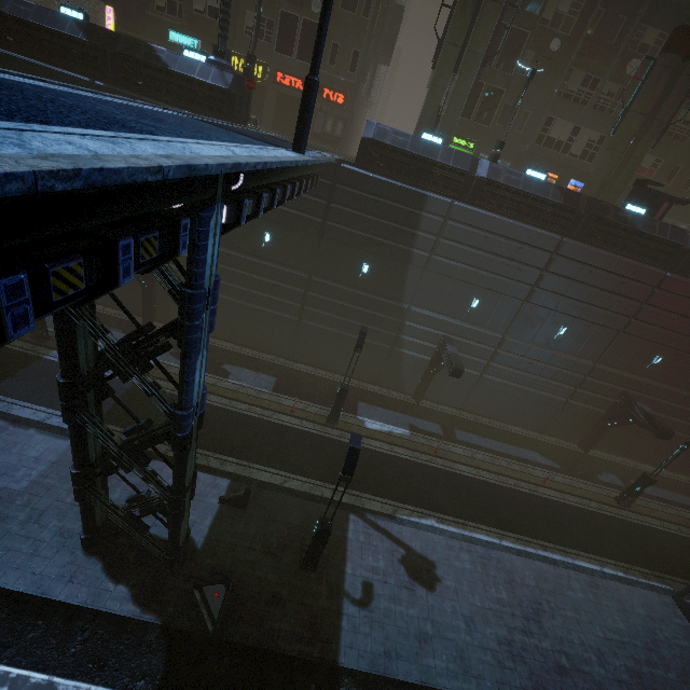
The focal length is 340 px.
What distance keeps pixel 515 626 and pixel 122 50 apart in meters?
29.1

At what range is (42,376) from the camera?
51.9 ft

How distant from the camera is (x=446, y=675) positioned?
10648mm

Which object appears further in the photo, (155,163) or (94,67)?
(94,67)

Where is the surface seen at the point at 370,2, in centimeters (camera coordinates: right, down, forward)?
(165, -2232, 2250)

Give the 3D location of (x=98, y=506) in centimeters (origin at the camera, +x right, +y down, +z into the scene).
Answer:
(-743, 486, 1041)

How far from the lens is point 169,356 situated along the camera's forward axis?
769 inches

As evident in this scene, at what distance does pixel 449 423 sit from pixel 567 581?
925 centimetres

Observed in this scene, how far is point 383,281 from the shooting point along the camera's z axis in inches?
776

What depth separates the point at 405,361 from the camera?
71.7ft

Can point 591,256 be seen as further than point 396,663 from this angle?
Yes

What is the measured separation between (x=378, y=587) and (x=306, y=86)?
637 inches

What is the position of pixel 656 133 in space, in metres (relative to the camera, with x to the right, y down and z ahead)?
(16.93, -11.53, 18.78)

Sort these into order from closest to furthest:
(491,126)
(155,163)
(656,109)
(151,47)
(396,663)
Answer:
(155,163), (396,663), (151,47), (656,109), (491,126)

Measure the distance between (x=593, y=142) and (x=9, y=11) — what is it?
34.4 m

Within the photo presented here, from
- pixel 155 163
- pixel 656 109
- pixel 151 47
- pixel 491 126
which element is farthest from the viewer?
pixel 491 126

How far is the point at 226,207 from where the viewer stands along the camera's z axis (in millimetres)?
6652

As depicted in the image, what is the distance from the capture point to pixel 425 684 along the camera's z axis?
10.3m

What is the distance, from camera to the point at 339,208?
17.8m

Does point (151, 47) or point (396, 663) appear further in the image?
point (151, 47)

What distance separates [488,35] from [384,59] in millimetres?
12342

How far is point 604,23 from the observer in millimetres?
21859

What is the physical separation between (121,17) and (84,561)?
32863 mm
